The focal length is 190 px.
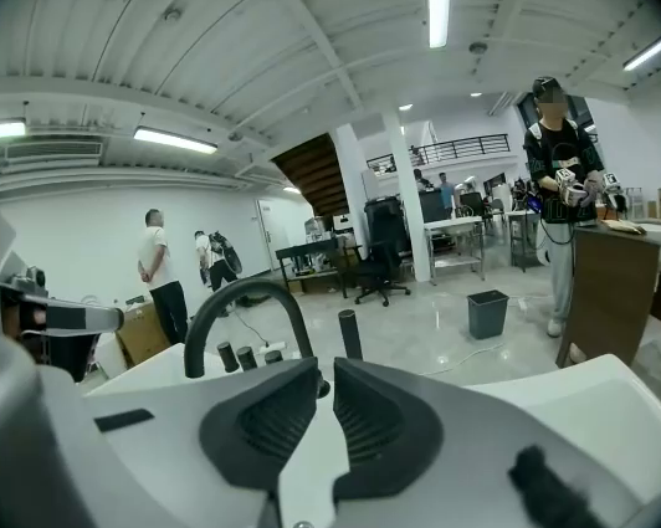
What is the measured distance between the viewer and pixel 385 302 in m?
2.088

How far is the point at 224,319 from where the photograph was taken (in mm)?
2781

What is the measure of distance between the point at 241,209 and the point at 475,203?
5.456 m

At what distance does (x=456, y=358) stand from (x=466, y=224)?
1818 millimetres

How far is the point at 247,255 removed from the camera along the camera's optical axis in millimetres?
4521

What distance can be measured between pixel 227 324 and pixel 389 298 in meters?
2.354

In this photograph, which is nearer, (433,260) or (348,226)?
(433,260)

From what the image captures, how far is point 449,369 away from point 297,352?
1.177m

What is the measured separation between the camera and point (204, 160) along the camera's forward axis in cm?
298.5

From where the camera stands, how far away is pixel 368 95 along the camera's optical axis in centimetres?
229.1

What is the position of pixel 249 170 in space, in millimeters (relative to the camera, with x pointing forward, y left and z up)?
(3850, 1859, 2162)

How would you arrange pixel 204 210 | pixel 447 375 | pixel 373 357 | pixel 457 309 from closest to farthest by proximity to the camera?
pixel 447 375 < pixel 373 357 < pixel 457 309 < pixel 204 210

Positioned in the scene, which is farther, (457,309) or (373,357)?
(457,309)

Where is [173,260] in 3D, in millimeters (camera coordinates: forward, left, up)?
(2790, 2855, 79)

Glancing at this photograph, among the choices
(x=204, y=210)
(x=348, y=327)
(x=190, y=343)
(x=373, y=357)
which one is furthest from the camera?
(x=204, y=210)

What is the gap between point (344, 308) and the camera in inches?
91.17

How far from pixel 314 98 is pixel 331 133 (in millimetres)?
953

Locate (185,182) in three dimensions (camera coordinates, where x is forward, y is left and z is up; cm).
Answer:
(287.6, 276.1, 159.5)

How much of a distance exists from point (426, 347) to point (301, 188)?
4.314 m

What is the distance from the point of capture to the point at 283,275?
9.903ft

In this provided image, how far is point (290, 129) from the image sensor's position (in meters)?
2.866

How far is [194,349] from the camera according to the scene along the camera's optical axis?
6.89 inches

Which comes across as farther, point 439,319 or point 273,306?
point 273,306
